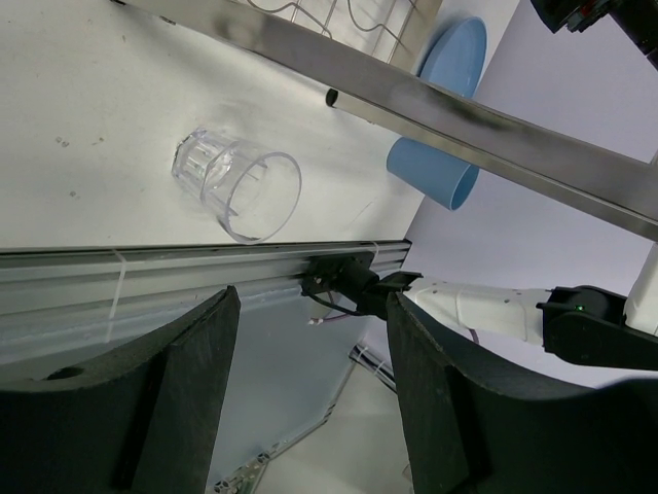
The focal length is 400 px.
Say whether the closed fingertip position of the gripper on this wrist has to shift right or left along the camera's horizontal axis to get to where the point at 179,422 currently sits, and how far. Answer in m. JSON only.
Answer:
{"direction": "left", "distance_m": 0.028}

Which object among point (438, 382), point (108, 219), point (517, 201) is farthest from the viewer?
point (517, 201)

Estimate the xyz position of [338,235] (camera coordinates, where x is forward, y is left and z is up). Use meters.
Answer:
(0.656, -0.018, 0.024)

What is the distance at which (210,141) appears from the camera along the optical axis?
34.5cm

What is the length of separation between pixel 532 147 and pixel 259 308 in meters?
0.458

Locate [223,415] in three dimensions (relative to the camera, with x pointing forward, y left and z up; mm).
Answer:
(652, 169, -269)

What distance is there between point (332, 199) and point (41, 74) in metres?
0.388

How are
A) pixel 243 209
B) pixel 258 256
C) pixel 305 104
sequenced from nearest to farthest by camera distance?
pixel 243 209
pixel 305 104
pixel 258 256

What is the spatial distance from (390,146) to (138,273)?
1.395 feet

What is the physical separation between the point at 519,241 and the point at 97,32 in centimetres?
78.7

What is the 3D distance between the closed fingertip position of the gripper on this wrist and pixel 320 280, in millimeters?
501

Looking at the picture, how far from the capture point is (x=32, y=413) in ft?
0.157

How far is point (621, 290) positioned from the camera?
0.726m

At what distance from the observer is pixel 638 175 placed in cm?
16.0

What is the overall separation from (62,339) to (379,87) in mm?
343

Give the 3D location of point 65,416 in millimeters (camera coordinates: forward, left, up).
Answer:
(54, 35, -22)

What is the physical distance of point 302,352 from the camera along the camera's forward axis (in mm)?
772

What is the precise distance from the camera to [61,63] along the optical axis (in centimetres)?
25.6

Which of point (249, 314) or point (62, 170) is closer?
point (62, 170)

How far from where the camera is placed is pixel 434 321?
0.365 feet

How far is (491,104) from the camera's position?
830mm

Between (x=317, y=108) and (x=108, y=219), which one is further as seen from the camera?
(x=317, y=108)

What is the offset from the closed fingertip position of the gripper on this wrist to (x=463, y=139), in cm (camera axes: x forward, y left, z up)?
(3.8, -6.9, 6.9)

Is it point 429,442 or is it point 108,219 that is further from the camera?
point 108,219

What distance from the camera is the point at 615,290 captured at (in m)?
0.732

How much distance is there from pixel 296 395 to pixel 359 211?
0.440 metres

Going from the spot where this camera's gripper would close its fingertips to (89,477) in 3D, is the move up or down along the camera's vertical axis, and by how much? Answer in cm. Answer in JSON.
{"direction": "down", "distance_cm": 1.9}
